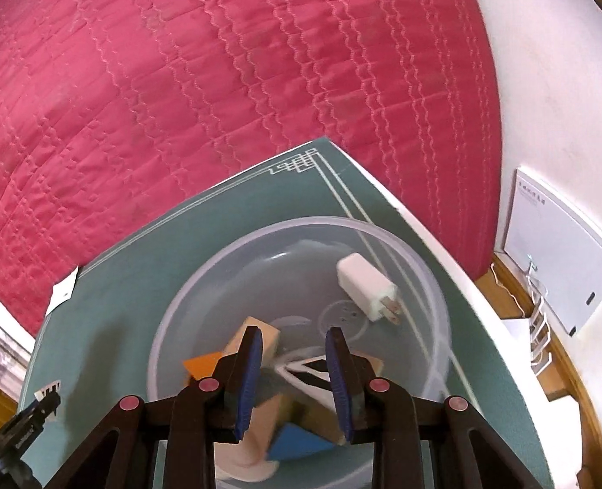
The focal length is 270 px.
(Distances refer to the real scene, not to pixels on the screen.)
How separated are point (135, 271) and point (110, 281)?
7.4cm

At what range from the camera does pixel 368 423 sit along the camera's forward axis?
0.06m

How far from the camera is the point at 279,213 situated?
1.089ft

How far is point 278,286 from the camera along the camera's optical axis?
0.772 ft

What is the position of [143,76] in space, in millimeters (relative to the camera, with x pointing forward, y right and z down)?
(334, -266, -298)

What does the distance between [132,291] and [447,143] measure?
685 millimetres

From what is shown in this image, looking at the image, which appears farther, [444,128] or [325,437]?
[444,128]

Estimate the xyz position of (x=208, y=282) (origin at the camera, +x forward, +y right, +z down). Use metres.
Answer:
(0.240, -0.087, 0.035)

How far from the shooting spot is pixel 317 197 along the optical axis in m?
0.33

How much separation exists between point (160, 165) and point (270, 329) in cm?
41.5

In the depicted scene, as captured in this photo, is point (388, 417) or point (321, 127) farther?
point (321, 127)

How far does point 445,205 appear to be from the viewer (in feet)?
2.02

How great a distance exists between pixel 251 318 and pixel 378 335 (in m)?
0.10

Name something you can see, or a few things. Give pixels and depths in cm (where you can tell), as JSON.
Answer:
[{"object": "blue wedge", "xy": [300, 445], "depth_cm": 11.1}, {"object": "white plug adapter", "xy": [367, 290], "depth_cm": 17.2}, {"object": "orange wedge", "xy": [202, 364], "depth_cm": 16.5}, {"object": "white panel", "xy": [559, 249]}]

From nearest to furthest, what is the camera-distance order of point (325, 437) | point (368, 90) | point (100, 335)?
point (325, 437) → point (100, 335) → point (368, 90)

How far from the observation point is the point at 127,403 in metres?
0.06

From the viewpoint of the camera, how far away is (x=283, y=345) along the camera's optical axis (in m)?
0.19

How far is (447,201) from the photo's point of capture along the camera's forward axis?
60.9 cm
